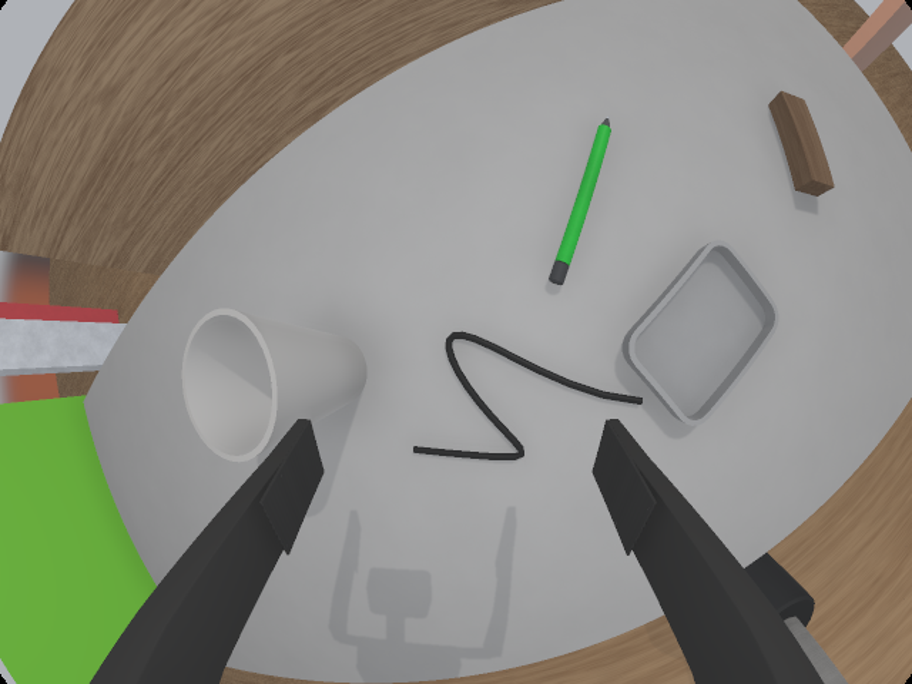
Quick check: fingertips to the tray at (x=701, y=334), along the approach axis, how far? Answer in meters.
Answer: 0.086 meters.
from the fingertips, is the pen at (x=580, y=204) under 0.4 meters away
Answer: Yes.
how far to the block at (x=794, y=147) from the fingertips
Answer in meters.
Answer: 0.330 meters.
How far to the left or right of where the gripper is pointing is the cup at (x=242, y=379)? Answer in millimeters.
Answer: 128 millimeters to the left.
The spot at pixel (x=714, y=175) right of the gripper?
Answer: Yes.
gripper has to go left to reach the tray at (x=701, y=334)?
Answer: No.
